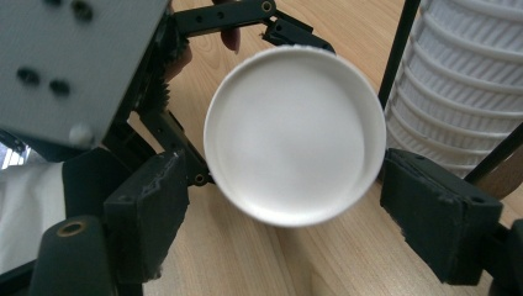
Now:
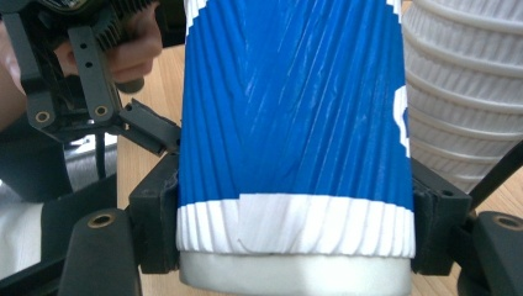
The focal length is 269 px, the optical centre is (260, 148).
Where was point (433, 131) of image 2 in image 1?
[499, 26]
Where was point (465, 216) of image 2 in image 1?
on the gripper
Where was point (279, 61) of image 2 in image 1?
out of view
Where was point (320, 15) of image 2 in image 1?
out of view
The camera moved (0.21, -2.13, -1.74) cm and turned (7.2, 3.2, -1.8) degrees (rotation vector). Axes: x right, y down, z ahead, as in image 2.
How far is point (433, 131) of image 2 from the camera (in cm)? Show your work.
Match in image 1: (499, 26)
Lens distortion: small
With the camera's turn undone = (499, 26) rotated by (-7.2, -3.2, 1.8) degrees = (467, 76)
Parallax in y = 76 − 131 = -55 px
Pixels from centre = 76 − 148 = -72 px
Depth = (focal length × move down − pixels from centre × move ahead) ÷ parallax = (269 × (-2.13) − (-72) × (-1.74)) ÷ (-55) = (-572.97 − 125.28) ÷ (-55) = -698.25 ÷ (-55) = 12.7 cm
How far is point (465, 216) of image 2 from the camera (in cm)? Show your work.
Match in image 1: it moves with the camera, so can't triangulate
Depth ≈ 6.9 cm
